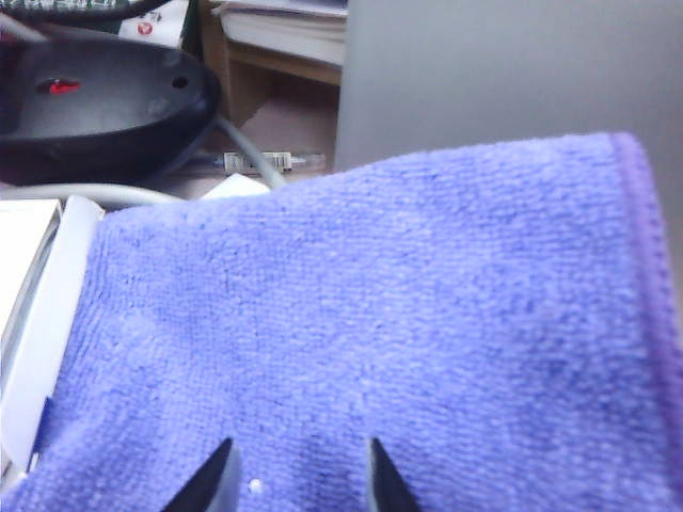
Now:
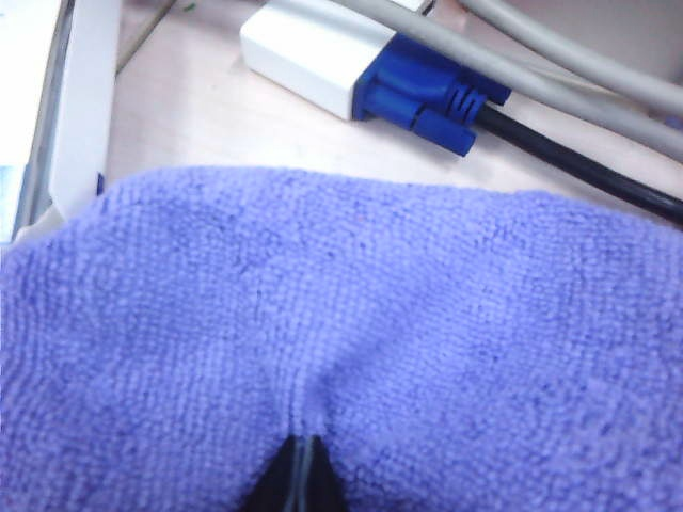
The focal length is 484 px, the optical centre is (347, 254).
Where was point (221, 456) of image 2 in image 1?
out of view
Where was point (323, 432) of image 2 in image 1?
out of view
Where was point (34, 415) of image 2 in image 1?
out of view
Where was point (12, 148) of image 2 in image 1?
out of view
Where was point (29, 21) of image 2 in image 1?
out of view
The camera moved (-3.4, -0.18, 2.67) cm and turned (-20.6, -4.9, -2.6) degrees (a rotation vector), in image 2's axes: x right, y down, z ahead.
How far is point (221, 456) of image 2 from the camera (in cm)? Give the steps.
Match in image 1: out of view, so can't triangulate
Depth by eye ≈ 9.1 cm
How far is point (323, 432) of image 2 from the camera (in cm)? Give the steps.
Match in image 1: out of view, so can't triangulate
Depth by eye ≈ 9.3 cm
